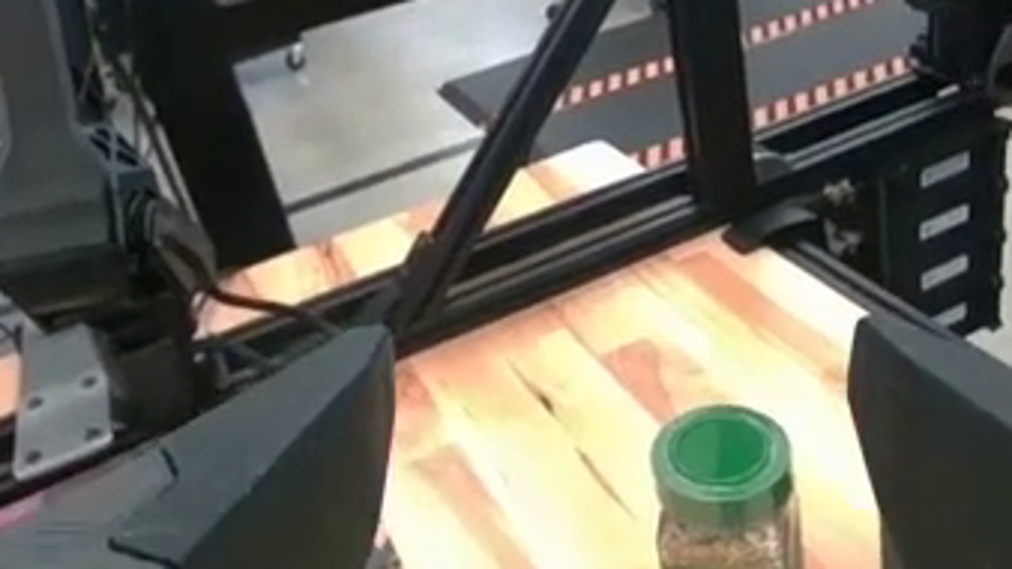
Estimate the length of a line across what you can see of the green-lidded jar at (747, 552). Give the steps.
Physical size ≈ 4.6 cm
Edges: (659, 564), (801, 545)
Size in the image = √((801 - 659)² + (564 - 545)²) = 143 px
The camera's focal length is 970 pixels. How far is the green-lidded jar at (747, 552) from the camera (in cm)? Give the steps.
Distance from the camera = focal length × physical size / size in the image = 970 × 4.6 / 143 = 31.2 cm
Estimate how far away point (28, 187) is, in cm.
45.5
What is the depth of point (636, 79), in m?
2.827
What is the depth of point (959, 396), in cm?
8.3
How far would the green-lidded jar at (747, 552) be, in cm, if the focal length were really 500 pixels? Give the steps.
Distance from the camera = focal length × physical size / size in the image = 500 × 4.6 / 143 = 16.1 cm
